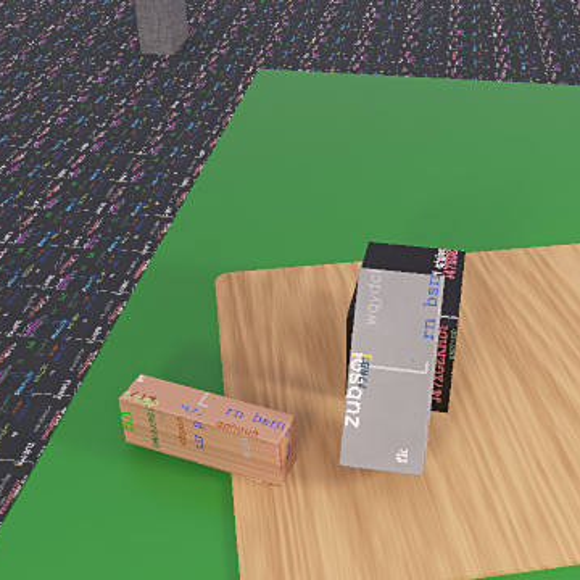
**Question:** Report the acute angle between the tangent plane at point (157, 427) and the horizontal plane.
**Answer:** 90 deg.

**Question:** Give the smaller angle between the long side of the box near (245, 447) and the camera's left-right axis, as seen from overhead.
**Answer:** 24 deg.

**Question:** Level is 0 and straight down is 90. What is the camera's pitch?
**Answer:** 34 deg.

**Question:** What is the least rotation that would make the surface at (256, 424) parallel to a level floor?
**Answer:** 0 deg.

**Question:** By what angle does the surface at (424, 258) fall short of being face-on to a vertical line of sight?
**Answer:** 0 deg.

